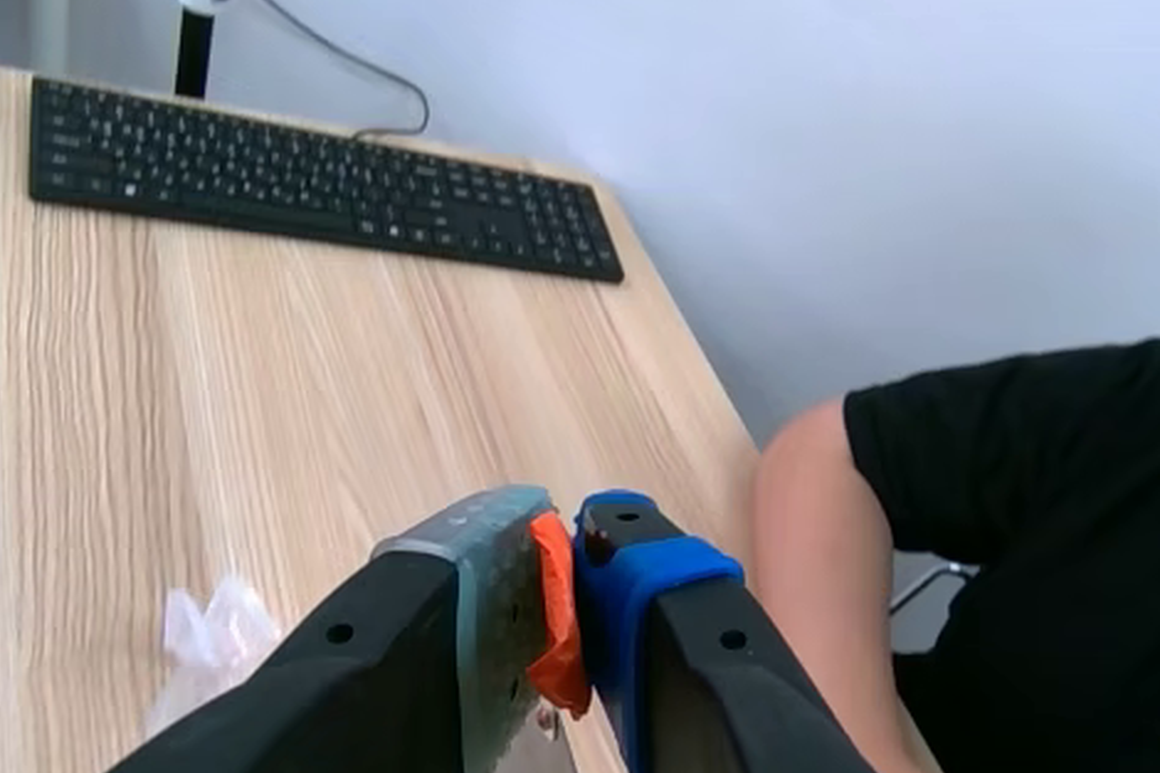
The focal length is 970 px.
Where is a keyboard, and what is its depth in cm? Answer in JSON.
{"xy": [327, 176], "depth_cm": 69.3}
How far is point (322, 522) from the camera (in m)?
0.52
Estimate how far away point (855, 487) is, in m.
0.62
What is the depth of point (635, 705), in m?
0.11
